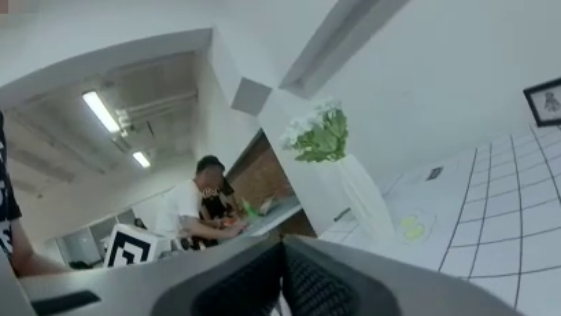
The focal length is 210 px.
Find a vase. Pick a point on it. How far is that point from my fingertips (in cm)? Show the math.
Where the fingertips would meet: at (273, 230), depth ≈ 10.7 cm
Vase: at (369, 209), depth ≈ 39.4 cm
Forward = object depth - fingertip depth = 39.4 - 10.7 = 28.7 cm
Right of the fingertips ≈ 17.9 cm
Down from the fingertips ≈ 10.4 cm
Straight-line distance = √(forward² + right² + down²) = √(28.7² + 17.9² + 10.4²) = 35.4 cm
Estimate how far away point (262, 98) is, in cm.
137.8
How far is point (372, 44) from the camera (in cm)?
83.7
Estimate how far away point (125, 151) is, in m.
3.71
